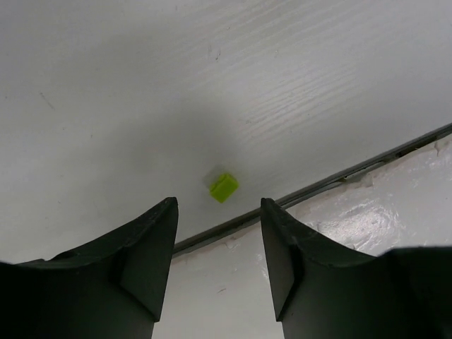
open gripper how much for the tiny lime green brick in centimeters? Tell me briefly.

roughly 1.2 cm

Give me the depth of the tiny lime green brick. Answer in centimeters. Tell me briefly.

The camera is 16.5 cm from the tiny lime green brick.

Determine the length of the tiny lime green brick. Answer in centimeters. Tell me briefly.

Around 1.7 cm, longest side.

